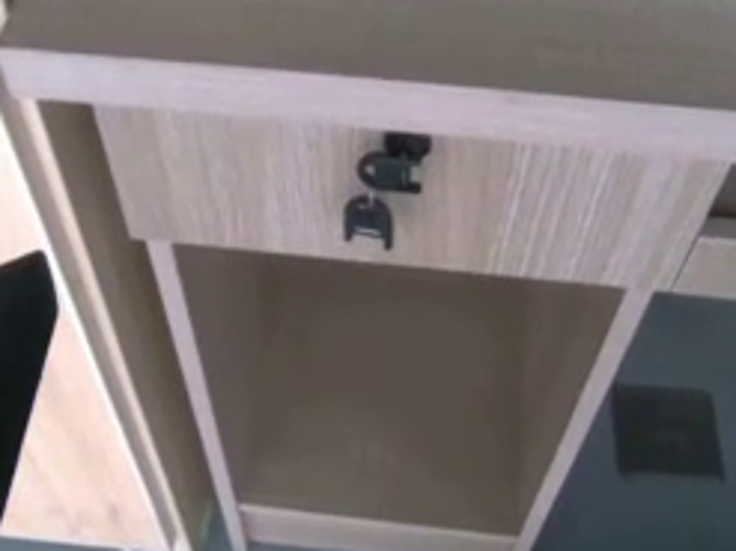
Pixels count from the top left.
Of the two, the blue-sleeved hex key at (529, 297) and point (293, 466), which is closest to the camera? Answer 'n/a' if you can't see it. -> n/a
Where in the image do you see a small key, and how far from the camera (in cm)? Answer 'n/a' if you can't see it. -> (388, 186), 45 cm
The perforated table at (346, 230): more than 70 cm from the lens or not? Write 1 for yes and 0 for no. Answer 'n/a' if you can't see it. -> n/a
